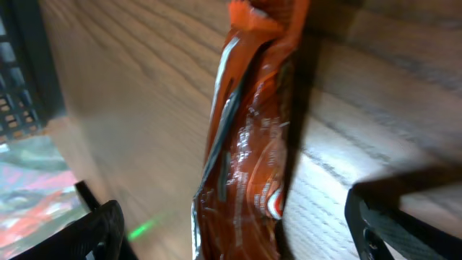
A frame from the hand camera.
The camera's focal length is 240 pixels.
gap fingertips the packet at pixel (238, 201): 12 mm
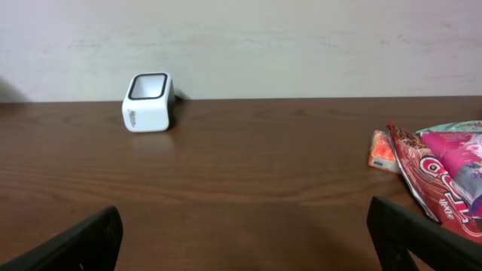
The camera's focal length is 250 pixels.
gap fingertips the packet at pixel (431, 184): 316 mm
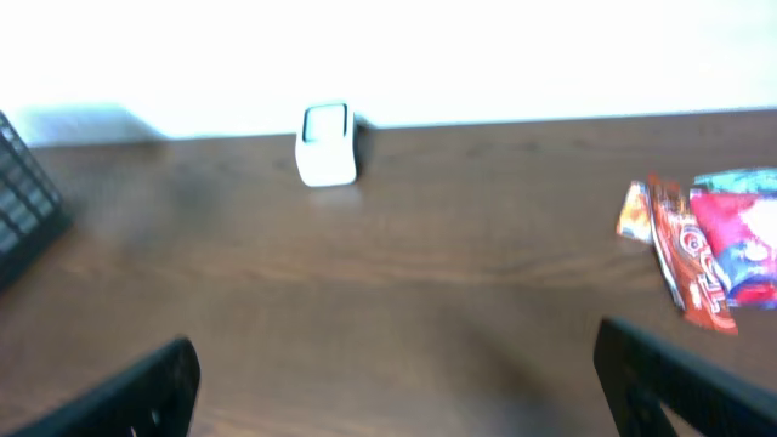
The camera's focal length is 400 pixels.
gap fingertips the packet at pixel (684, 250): 449 mm
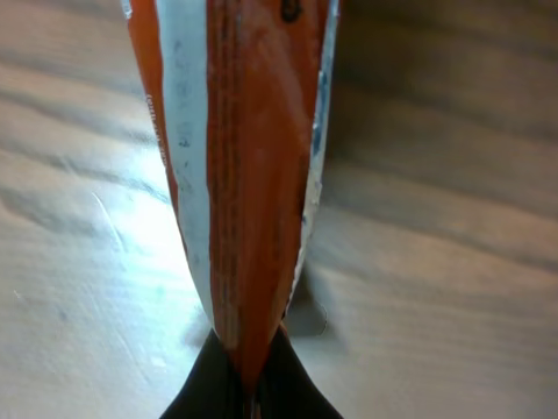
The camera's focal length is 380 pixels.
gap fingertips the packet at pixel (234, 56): 69 mm
